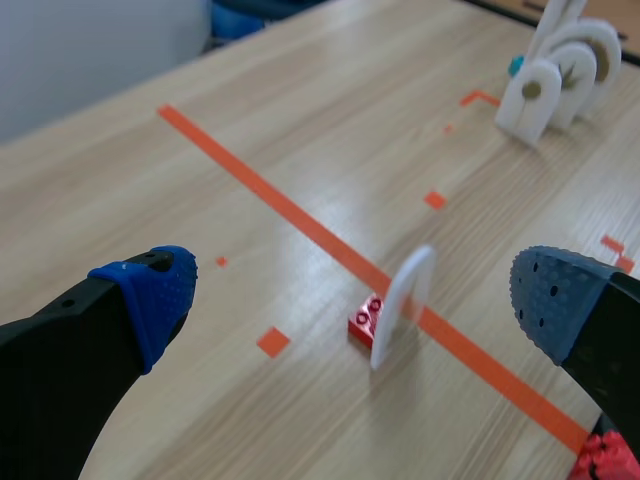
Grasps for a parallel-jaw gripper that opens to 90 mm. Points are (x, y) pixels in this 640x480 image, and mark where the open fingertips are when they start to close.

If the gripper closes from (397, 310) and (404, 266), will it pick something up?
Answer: No

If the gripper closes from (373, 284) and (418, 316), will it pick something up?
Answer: Yes

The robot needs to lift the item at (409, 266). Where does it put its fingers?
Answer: [[384, 277], [418, 296]]

